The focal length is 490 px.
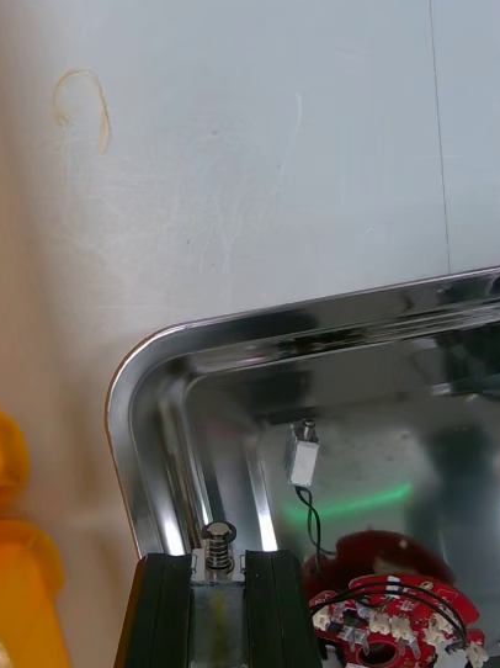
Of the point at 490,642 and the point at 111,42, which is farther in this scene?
the point at 490,642

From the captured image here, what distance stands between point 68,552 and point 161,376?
0.366ft

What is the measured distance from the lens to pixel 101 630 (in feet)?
0.800

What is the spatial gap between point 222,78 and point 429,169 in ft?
0.303

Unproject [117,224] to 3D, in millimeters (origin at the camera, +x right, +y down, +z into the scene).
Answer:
(-57, -46, 204)

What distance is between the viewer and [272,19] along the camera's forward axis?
19.1 centimetres

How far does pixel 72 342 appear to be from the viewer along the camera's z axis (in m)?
0.214

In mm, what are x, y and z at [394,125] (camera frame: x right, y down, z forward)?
(59, -85, 200)

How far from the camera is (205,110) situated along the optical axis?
0.644 feet

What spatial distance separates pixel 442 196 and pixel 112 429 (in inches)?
6.53

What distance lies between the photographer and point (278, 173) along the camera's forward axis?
0.663ft

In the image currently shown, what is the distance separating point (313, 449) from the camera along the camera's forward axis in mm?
213

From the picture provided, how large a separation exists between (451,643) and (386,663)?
3.4 cm

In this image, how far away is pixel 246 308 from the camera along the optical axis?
213 millimetres

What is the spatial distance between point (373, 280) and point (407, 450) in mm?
81

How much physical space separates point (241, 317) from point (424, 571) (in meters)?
0.161

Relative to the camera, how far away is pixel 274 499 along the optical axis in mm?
229

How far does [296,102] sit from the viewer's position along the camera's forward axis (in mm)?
197

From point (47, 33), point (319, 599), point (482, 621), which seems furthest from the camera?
point (482, 621)

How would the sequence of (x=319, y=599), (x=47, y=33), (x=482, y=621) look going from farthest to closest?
(x=482, y=621) → (x=319, y=599) → (x=47, y=33)

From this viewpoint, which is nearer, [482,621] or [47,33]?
[47,33]

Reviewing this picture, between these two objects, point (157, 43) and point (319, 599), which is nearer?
point (157, 43)

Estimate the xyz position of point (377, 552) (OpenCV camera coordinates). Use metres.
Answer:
(0.062, 0.107, 0.236)
